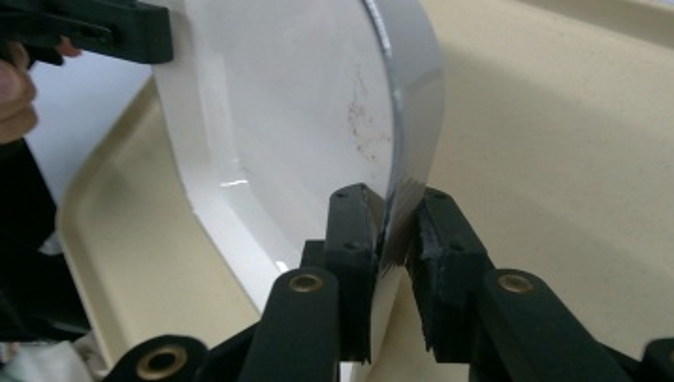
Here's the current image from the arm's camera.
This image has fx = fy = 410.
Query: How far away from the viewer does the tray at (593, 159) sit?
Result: 5.5 inches.
